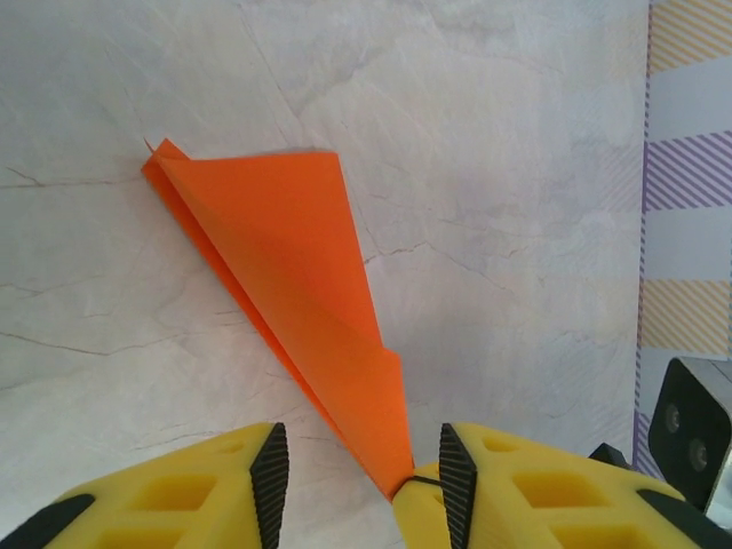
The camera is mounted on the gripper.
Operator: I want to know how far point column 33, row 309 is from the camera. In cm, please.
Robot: 12 centimeters
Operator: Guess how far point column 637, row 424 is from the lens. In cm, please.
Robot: 57 centimeters
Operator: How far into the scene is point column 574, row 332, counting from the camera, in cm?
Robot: 39 centimeters
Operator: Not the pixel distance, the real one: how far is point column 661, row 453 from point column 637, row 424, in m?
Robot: 0.50 meters
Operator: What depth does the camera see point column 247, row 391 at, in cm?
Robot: 17 centimeters
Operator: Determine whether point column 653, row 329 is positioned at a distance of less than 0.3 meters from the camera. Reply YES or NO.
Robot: NO
